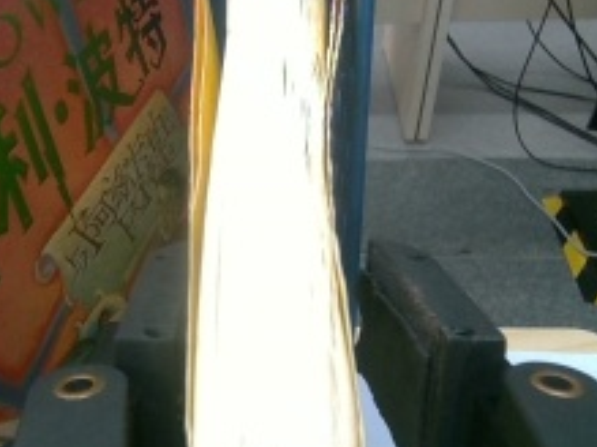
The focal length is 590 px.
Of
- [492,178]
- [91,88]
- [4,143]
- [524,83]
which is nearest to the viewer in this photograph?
[4,143]

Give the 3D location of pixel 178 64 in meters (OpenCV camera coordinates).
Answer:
(-0.037, -0.048, 0.179)

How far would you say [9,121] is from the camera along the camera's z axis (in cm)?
10.3

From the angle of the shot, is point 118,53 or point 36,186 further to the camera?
point 118,53

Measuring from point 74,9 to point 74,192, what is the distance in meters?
0.039

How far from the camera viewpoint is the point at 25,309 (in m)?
0.110

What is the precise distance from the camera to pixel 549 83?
1.866 metres

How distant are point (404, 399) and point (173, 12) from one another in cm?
13.4

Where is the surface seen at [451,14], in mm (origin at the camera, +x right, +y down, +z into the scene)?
(340, -472, 1409)

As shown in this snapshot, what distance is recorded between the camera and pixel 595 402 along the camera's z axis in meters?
0.067

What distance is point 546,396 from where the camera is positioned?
6.8 centimetres

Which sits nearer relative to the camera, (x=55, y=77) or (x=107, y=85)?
(x=55, y=77)

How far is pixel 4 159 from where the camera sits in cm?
10.2

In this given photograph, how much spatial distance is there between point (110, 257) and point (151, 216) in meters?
0.025

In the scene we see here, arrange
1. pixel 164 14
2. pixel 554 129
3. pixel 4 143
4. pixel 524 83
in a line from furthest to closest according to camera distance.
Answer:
pixel 524 83 → pixel 554 129 → pixel 164 14 → pixel 4 143

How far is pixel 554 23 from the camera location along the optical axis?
6.122 feet

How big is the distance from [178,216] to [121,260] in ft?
0.124

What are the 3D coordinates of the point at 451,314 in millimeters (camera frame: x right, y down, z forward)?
(19, 12, 77)

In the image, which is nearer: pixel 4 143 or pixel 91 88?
pixel 4 143

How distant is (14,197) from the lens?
10.6 cm

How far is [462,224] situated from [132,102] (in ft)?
4.329

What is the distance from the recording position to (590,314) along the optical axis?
4.009ft
